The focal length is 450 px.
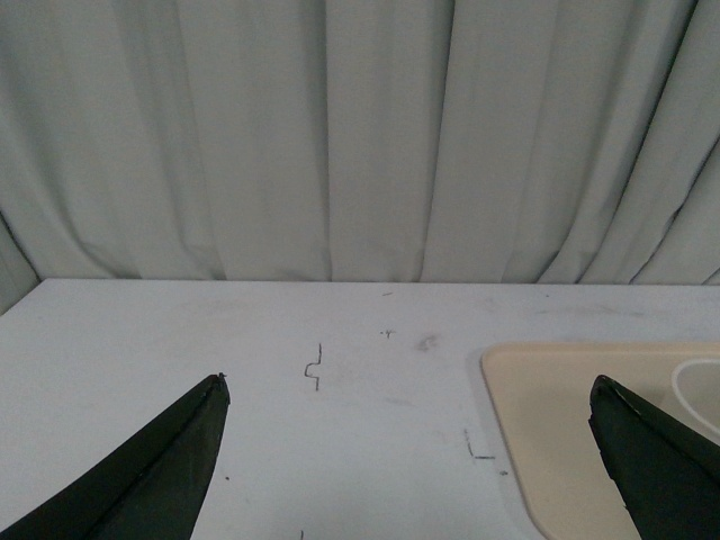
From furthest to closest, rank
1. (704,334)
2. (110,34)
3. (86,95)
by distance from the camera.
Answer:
(704,334)
(86,95)
(110,34)

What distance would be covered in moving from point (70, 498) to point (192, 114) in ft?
1.590

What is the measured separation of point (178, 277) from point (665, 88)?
0.614 meters

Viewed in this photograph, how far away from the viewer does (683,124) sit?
46.9cm

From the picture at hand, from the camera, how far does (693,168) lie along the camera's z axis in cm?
50.4

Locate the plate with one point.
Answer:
(563, 417)

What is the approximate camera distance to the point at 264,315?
555 mm

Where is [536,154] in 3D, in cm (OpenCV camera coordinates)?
(19.8, -13.7, 50.2)

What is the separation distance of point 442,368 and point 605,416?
1.278 feet

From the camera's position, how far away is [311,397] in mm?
439

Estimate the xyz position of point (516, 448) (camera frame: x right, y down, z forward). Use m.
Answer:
(0.137, 0.149, 0.387)

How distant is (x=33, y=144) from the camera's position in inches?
19.27

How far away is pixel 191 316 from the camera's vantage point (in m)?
0.550

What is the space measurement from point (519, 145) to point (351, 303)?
0.271m

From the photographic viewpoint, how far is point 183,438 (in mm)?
79

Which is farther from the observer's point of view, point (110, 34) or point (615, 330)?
point (615, 330)

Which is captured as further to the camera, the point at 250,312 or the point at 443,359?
the point at 250,312

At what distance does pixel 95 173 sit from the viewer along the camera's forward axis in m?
0.514
